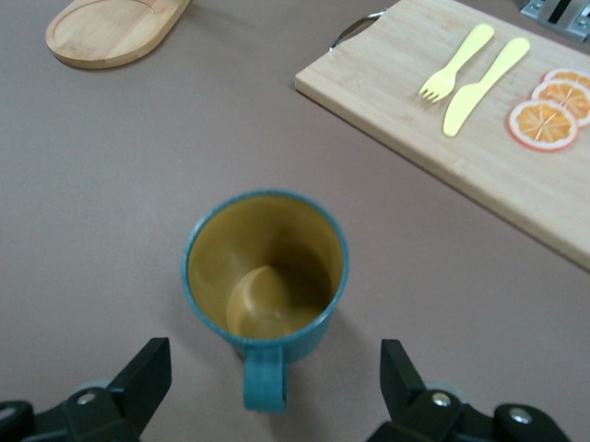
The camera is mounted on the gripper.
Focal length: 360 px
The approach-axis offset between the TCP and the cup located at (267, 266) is 11 cm.
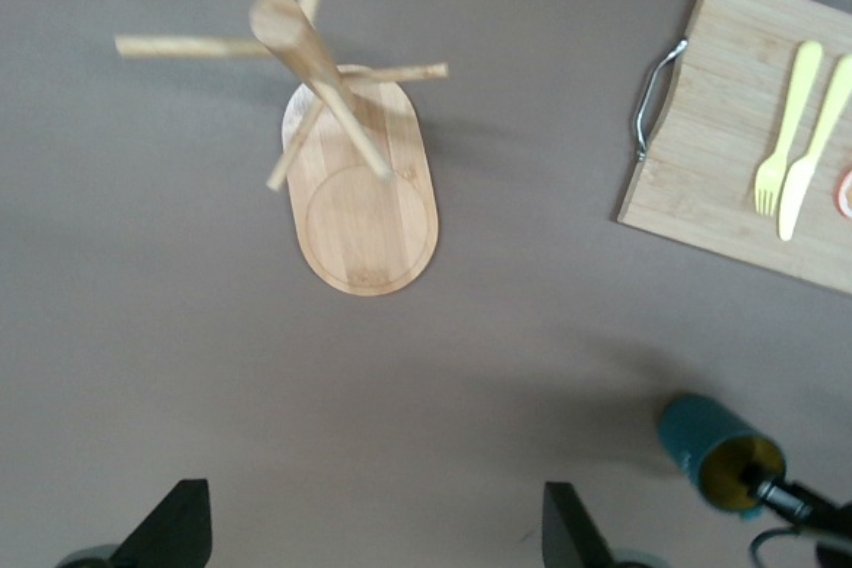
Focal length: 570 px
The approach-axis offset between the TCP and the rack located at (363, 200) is 39 cm.
